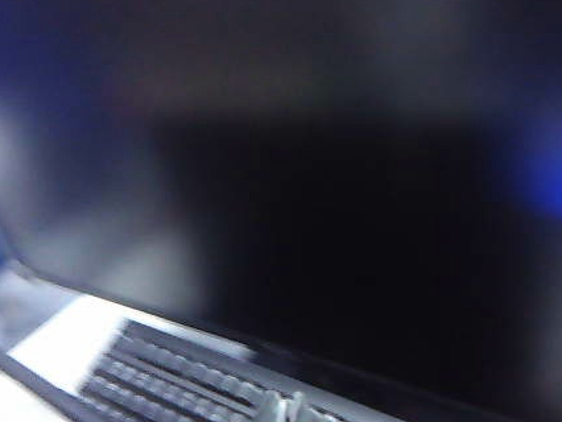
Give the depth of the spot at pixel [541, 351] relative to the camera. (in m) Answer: 0.311 m
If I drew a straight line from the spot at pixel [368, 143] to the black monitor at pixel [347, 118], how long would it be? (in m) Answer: 0.016 m
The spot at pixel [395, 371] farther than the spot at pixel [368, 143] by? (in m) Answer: 0.104 m
